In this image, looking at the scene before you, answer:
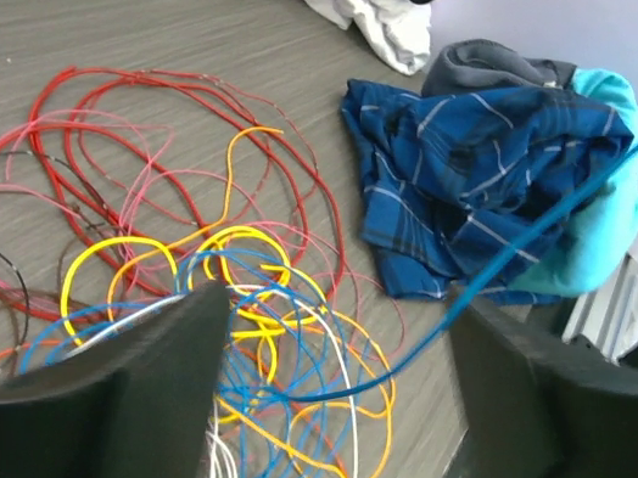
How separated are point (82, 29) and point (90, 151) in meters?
0.12

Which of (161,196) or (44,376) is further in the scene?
(161,196)

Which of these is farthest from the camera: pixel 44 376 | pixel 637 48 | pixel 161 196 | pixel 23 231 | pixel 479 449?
pixel 637 48

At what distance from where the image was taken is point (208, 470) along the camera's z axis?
0.27 metres

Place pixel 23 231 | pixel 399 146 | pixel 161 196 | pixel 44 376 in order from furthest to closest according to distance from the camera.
1. pixel 399 146
2. pixel 161 196
3. pixel 23 231
4. pixel 44 376

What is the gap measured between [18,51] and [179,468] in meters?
0.37

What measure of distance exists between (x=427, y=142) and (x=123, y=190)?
252 millimetres

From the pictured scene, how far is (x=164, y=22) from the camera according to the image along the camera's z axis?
0.44 meters

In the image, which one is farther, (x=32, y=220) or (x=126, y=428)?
(x=32, y=220)

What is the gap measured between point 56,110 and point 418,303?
31.7cm

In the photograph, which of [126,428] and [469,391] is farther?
[469,391]

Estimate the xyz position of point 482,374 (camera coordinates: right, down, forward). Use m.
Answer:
(0.039, 0.032, 0.112)

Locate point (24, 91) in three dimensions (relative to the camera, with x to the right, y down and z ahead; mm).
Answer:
(-207, -104, 347)

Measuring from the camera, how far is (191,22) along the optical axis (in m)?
0.46

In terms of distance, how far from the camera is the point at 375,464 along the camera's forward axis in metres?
0.32

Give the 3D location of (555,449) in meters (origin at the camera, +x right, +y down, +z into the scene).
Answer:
(0.038, 0.034, 0.074)

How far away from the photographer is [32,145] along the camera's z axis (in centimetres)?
32.6

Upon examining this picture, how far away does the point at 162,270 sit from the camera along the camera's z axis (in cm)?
32.3

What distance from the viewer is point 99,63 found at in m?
0.39

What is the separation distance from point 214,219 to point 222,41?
0.20m

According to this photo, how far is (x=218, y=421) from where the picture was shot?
28.3 cm

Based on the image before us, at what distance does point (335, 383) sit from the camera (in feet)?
1.11

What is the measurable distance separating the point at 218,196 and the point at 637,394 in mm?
343
